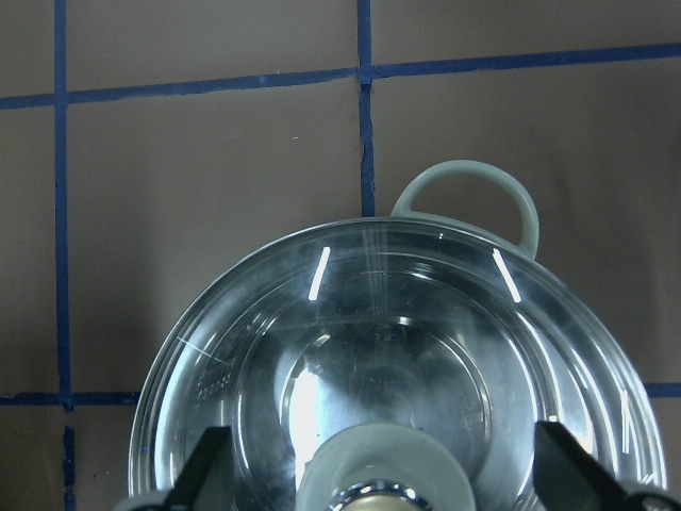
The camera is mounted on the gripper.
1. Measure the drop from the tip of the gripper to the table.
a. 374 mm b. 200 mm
b.
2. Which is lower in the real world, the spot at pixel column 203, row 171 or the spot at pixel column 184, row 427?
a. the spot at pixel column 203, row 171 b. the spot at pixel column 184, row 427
a.
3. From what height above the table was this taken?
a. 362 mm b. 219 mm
a.
